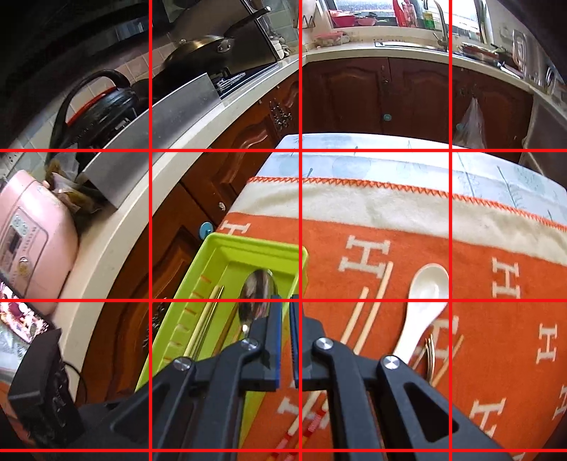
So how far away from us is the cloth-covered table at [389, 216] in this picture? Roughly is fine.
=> ~227mm
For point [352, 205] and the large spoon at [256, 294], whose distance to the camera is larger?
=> Point [352, 205]
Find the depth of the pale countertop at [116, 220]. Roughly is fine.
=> ~242mm
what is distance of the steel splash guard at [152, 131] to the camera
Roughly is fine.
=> ~290mm
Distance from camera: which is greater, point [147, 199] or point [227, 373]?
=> Point [147, 199]
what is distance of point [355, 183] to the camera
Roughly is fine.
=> ~270mm
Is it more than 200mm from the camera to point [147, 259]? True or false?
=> True
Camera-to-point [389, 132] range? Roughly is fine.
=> ~844mm
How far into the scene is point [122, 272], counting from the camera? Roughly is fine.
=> ~255mm
